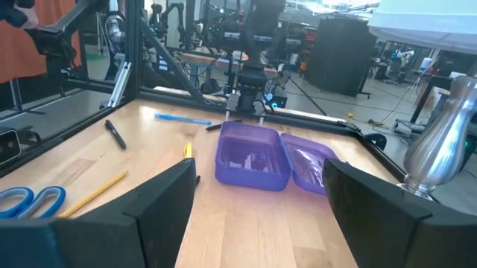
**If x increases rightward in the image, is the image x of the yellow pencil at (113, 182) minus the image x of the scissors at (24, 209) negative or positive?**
positive

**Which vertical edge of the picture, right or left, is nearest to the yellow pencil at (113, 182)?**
left

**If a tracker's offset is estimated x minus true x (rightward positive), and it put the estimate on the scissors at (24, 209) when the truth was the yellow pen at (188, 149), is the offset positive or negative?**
negative

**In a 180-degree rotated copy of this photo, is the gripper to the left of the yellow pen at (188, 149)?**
yes

